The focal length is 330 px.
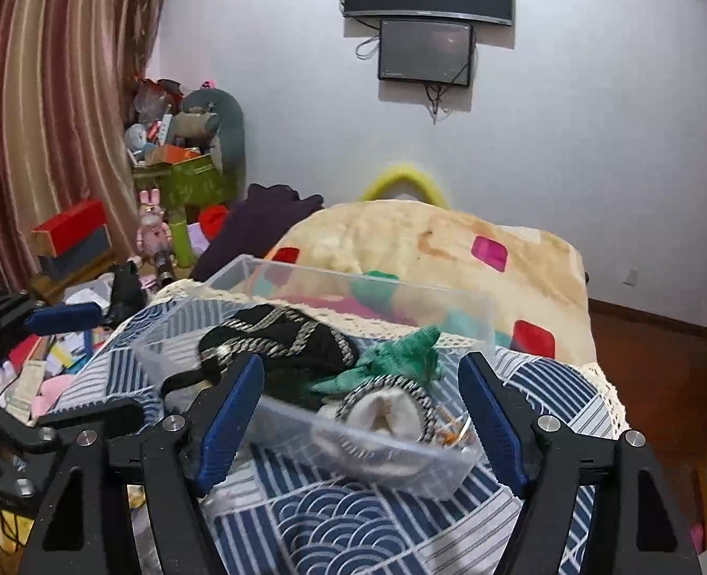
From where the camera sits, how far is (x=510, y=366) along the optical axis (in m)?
0.266

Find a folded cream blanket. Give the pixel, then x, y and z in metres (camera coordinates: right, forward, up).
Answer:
(421, 249), at (0.140, 0.661, 0.078)

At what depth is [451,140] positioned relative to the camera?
4.199ft

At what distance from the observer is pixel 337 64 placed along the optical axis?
4.098 feet

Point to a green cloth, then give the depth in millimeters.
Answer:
[400,360], 213 millimeters

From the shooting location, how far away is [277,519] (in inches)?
6.77

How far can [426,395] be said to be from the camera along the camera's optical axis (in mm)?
185

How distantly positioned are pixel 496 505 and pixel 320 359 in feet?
0.514

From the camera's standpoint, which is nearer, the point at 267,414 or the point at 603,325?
the point at 267,414

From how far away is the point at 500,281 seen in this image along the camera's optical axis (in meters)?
0.602

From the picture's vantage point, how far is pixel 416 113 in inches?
49.96

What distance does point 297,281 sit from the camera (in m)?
0.326

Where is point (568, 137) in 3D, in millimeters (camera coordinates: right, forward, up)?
(920, 1069, 636)

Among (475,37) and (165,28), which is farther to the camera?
(165,28)

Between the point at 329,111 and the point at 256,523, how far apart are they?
157.5 centimetres

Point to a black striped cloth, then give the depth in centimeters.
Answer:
(284, 338), 20.2 centimeters

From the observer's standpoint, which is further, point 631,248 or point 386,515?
point 631,248

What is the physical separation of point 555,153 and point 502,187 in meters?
0.305

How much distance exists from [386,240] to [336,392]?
506mm

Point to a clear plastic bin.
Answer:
[242,275]

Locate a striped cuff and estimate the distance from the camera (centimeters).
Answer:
(389, 412), 18.6 centimeters

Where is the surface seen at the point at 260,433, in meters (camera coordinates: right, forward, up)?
(-0.065, 0.206, -0.102)
